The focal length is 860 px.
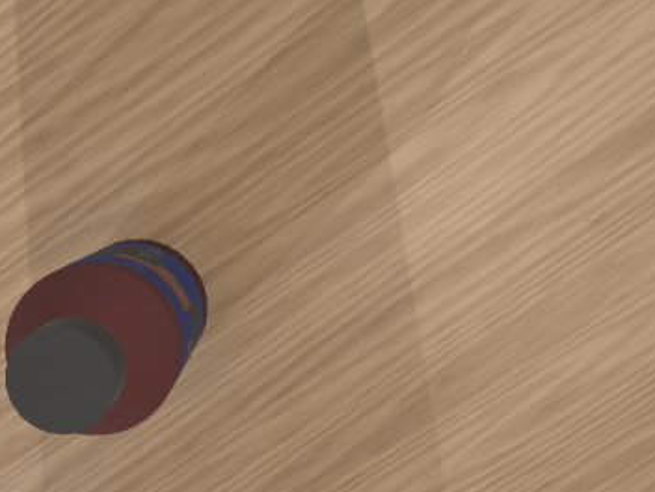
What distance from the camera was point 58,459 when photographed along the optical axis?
343 mm

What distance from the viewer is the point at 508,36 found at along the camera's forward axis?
330 mm

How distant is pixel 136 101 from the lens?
0.329 metres

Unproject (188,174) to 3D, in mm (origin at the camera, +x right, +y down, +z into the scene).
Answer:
(-54, -28, 332)

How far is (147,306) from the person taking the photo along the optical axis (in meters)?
0.254

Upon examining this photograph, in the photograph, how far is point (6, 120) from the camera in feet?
1.077

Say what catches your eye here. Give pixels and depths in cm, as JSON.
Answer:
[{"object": "bottle", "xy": [105, 338], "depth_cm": 23.2}]

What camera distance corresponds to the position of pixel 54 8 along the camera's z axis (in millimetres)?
324

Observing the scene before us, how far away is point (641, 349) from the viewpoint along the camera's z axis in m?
0.344

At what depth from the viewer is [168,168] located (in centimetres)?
33.2

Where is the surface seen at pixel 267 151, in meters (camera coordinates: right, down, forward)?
(-0.024, -0.036, 0.332)
